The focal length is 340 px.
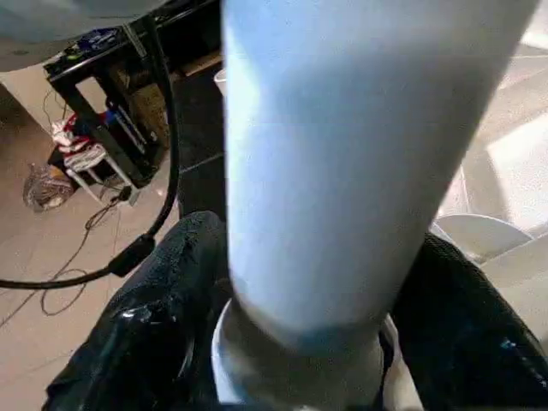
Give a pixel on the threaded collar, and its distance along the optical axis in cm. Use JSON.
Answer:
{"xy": [291, 364], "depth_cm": 7.7}

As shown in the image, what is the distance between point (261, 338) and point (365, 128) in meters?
0.053

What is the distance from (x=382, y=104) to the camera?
0.045 m

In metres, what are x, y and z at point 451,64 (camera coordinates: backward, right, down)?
(-0.042, 0.023, -0.018)

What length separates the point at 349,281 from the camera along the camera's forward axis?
2.50 inches

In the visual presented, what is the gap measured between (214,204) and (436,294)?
0.309 metres

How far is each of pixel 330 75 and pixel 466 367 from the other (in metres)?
0.058

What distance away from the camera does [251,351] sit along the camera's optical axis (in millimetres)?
80

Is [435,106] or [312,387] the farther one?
[312,387]

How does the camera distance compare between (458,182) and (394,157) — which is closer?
(394,157)

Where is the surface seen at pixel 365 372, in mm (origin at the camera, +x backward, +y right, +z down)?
(-85, 23, 42)

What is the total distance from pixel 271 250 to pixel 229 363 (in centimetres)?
4.0

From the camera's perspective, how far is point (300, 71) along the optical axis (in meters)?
0.044

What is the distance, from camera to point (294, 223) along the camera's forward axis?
0.057 meters

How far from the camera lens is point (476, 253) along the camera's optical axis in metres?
0.216

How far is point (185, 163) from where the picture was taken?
445mm

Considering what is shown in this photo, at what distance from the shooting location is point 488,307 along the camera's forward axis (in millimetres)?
64
